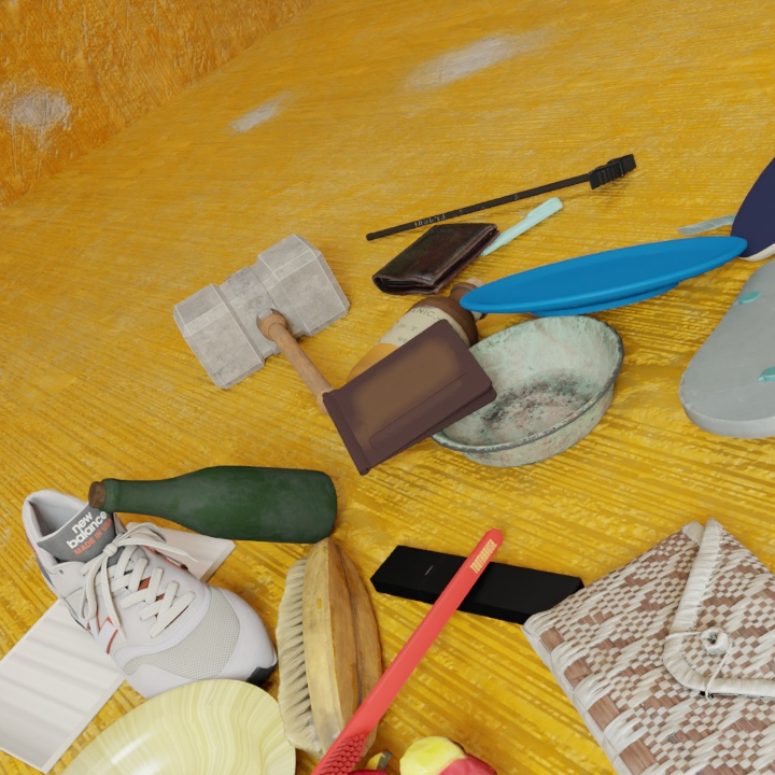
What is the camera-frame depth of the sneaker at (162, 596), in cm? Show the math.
Edges: (35, 491), (224, 678)
Actual size across the view ≈ 18.4 cm
Size in pixels = √((224 - 35)² + (678 - 491)²) = 266 px
Focal length ≈ 990 px
Depth = focal length · actual size / size in pixels = 990 · 18.4 / 266 = 68.5 cm
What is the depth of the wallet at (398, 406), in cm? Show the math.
Edges: (339, 433), (474, 355)
Actual size across the view ≈ 11.6 cm
Size in pixels = √((474 - 339)² + (433 - 355)²) = 156 px
Depth = focal length · actual size / size in pixels = 990 · 11.6 / 156 = 73.6 cm
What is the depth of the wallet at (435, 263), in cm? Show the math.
Edges: (393, 294), (482, 222)
Actual size across the view ≈ 11.7 cm
Size in pixels = √((482 - 393)² + (294 - 222)²) = 114 px
Depth = focal length · actual size / size in pixels = 990 · 11.7 / 114 = 101.6 cm
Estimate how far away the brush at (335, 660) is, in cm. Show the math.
Edges: (316, 542), (326, 750)
Actual size across the view ≈ 12.7 cm
Size in pixels = √((326 - 316)² + (750 - 542)²) = 208 px
Depth = focal length · actual size / size in pixels = 990 · 12.7 / 208 = 60.4 cm
